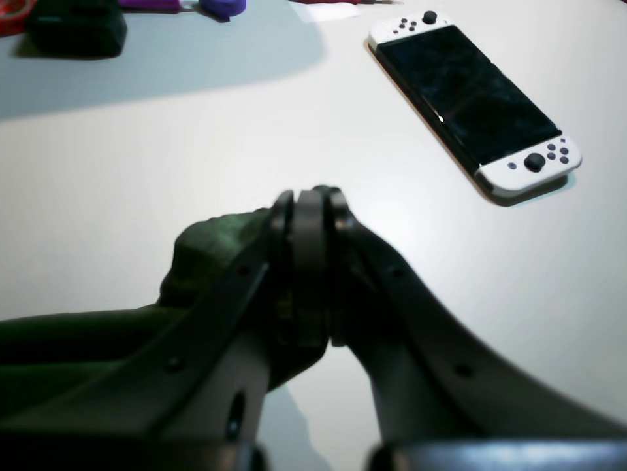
> Length of the straight line joining the surface at column 540, row 335 and the handheld game console at column 475, row 108?
About 221 mm, straight-line.
> Tell me how far into the scene the handheld game console at column 475, row 108 sits, measured from the camera.
Roughly 352 mm from the viewpoint.
> How far away from the viewer does the surface at column 126, row 129 sit?
I'd say 314 mm.
